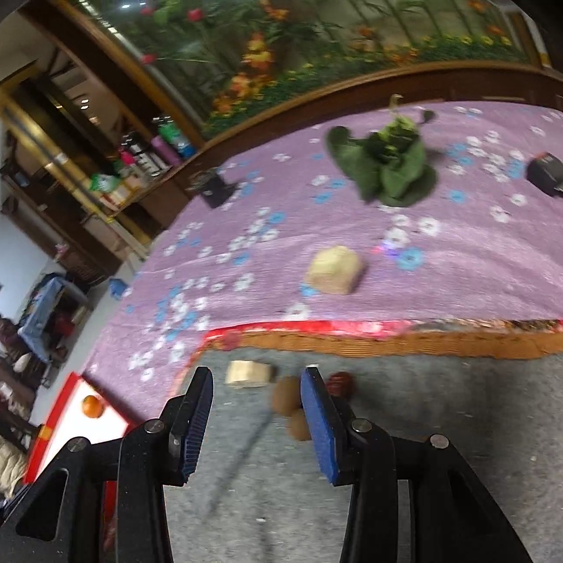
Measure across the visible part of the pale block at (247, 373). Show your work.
Real span ≈ 3.2 cm
Endpoints: (227, 372), (270, 376)
Span in pixels = sqrt((270 - 227)^2 + (376 - 372)^2) = 43 px
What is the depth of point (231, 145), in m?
1.206
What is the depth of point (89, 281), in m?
3.672
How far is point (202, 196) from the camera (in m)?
0.470
